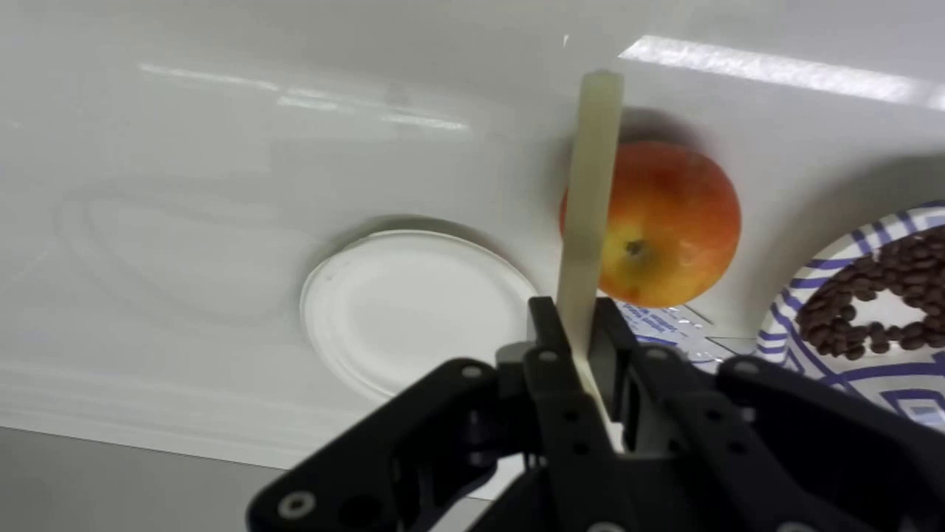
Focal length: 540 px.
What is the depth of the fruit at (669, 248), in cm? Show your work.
Actual span ≈ 6.8 cm
Opposite edges: (661, 306), (685, 148)
Span in pixels = √((685 - 661)² + (306 - 148)²) = 160 px
Depth = focal length × actual span / span in pixels = 540 × 6.8 / 160 = 22.9 cm
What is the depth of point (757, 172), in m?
0.261
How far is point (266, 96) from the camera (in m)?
0.258
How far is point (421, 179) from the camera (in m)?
0.278
